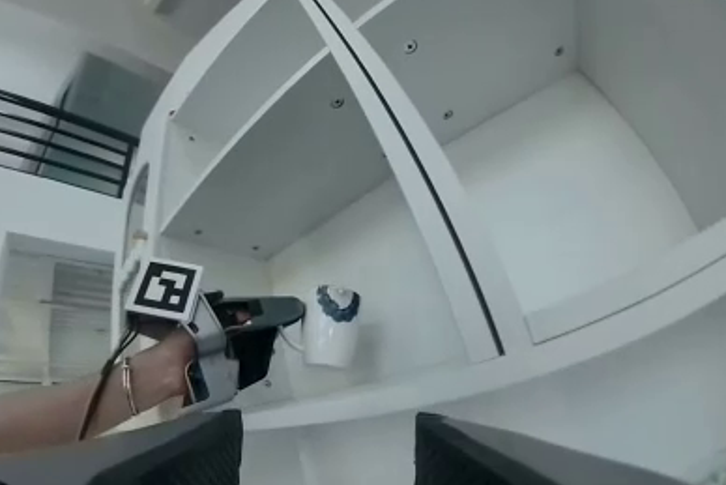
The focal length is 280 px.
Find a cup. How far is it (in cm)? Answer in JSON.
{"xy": [332, 328], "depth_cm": 32.3}
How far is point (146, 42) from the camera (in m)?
2.505
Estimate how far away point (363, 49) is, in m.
0.215
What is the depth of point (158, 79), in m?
2.740
